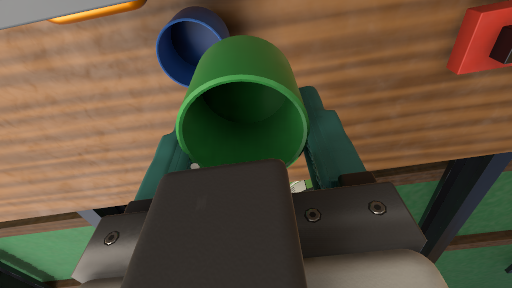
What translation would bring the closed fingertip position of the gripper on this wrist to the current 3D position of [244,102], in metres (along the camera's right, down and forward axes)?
(-0.004, -0.008, 0.001)

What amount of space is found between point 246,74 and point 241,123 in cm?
7.8

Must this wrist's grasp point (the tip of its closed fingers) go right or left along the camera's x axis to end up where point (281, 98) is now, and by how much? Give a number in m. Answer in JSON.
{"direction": "right", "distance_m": 0.021}

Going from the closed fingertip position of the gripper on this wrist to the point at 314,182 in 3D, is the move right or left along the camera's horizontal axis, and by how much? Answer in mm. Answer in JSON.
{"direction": "right", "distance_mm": 33}

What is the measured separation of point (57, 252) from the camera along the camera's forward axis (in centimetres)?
235.2

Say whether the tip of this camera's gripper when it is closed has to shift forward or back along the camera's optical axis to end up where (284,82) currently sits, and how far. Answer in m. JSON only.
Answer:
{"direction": "back", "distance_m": 0.058}

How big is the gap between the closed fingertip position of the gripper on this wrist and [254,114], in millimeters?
8

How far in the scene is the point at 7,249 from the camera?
2283mm

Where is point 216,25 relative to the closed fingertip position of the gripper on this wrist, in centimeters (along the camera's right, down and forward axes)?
(-4.6, -13.0, 14.5)

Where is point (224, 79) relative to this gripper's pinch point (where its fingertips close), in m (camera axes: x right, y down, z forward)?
(-0.008, -0.005, -0.065)

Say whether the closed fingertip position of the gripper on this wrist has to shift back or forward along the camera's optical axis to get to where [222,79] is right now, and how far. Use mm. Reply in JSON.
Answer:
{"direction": "back", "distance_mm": 65}

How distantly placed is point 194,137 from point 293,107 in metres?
0.058

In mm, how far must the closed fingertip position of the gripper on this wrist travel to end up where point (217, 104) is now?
23

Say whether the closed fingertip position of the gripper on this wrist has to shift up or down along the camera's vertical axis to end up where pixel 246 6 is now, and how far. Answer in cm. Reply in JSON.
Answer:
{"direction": "up", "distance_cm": 17.2}

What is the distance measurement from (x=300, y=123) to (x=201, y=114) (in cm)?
6.2

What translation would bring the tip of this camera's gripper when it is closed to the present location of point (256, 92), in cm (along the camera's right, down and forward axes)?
(0.4, -1.3, -0.3)

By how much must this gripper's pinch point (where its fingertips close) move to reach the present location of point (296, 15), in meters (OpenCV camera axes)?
(0.062, -0.164, 0.184)

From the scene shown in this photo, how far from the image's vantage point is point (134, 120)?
44.8 centimetres

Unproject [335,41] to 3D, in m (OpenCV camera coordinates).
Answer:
(0.122, -0.158, 0.366)

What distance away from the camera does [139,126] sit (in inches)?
18.00
